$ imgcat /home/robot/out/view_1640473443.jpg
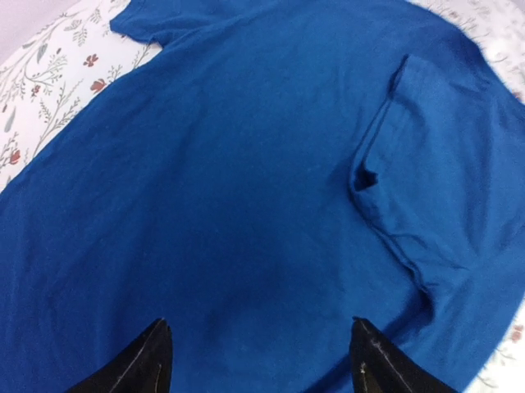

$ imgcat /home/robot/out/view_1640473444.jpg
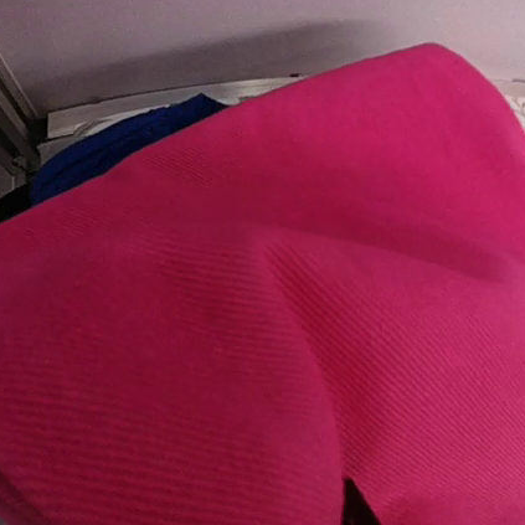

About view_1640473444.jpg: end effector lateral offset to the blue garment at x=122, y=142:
6.3 centimeters to the left
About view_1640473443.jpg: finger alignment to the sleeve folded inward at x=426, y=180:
11.9 centimeters to the right, 1.9 centimeters up
